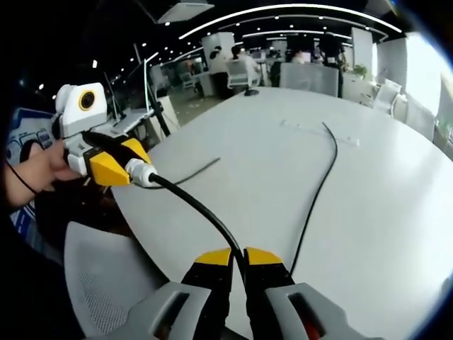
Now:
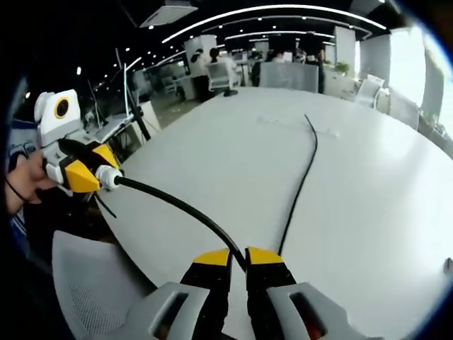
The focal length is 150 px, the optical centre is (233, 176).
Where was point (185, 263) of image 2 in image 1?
hidden
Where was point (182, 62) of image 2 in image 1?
[200, 58]
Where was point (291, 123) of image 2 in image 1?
[311, 127]
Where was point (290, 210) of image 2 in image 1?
[307, 215]
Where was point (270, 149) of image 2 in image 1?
[290, 153]
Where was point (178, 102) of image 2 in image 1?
[196, 98]
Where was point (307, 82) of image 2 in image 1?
[327, 84]
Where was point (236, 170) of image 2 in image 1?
[256, 172]
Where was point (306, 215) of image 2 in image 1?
[322, 222]
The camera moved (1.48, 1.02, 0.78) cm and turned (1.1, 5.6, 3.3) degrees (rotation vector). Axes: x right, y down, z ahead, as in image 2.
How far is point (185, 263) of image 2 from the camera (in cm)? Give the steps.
Match in image 1: hidden, so can't triangulate
Depth ≈ 22.2 cm
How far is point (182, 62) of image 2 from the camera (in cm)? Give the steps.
Match in image 1: (200, 58)
Lens distortion: too large to triangulate
Depth ≈ 377.1 cm
